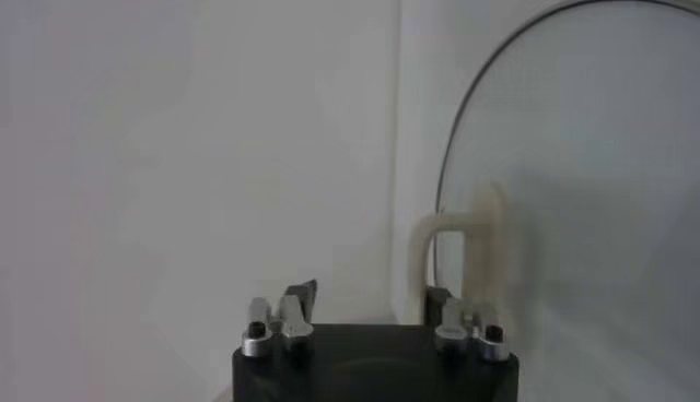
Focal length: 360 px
The surface at (187, 89) and the surface at (79, 346) are 18 inches apart.
The surface at (540, 93) has a depth from the camera of 7 inches.
From where the picture was taken, the surface at (7, 260) is about 20 inches away.
Of the two, the surface at (286, 96) and the surface at (605, 312), the one nearest the camera is the surface at (605, 312).
